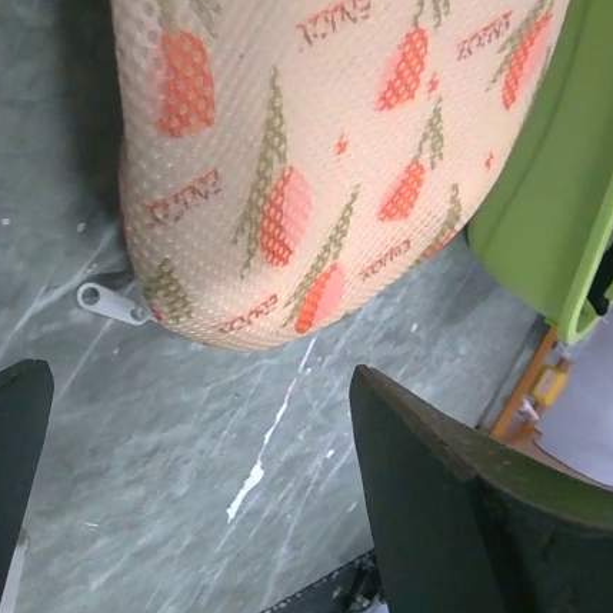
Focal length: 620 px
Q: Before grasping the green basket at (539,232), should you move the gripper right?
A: Yes.
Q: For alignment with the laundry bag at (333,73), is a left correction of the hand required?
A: No.
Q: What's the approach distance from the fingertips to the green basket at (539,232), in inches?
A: Approx. 5.7 in.
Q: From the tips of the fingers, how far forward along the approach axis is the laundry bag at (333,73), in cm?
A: The laundry bag at (333,73): 5.3 cm.
